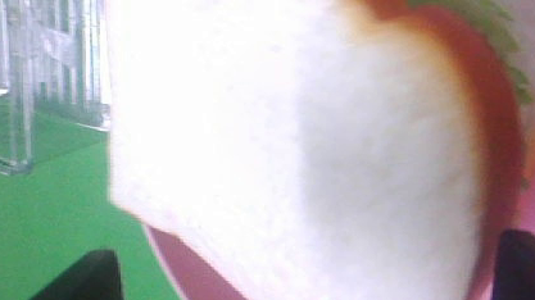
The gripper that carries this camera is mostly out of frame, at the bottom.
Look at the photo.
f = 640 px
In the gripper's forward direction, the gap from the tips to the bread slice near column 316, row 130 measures 4 cm.
